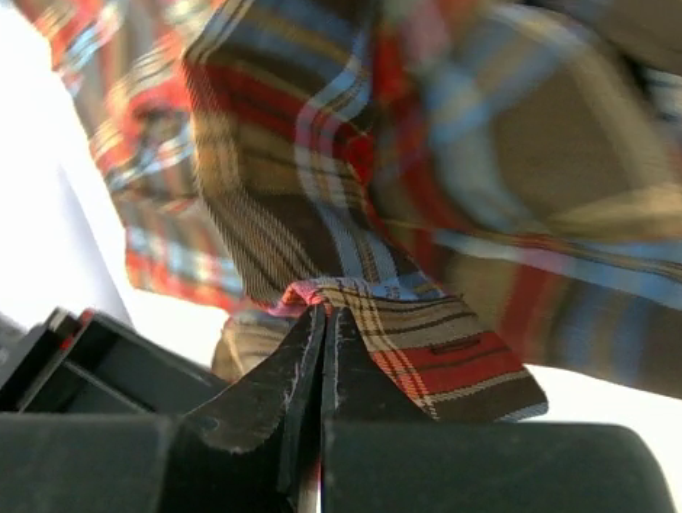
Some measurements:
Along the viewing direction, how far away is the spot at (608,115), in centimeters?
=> I'd estimate 14.2 centimeters.
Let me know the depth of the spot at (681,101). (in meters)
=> Maybe 0.131 meters.
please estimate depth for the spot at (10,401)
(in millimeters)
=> I'd say 232 millimeters.
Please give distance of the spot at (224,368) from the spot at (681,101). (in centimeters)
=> Best guess: 16.7 centimeters.
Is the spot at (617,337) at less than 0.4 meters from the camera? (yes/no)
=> yes
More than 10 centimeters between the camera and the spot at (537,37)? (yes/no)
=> yes
